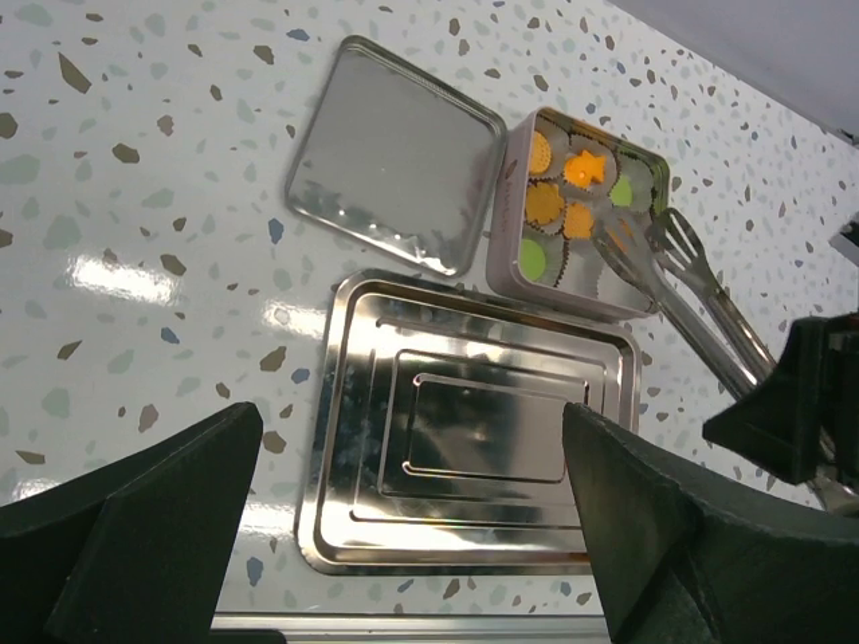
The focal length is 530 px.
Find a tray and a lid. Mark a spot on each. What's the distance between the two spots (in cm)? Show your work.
Tray: pixel (436, 475), depth ≈ 47.5 cm
Lid: pixel (397, 161), depth ≈ 49.4 cm
Offset in the image plane ≈ 29.3 cm
Depth offset = 49.4 - 47.5 = 1.9 cm
Distance = √(offset in the image plane² + depth offset²) = √(29.3² + 1.9²) = 29.4 cm
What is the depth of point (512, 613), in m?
0.49
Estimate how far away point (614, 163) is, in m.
0.57
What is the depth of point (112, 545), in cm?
7.9
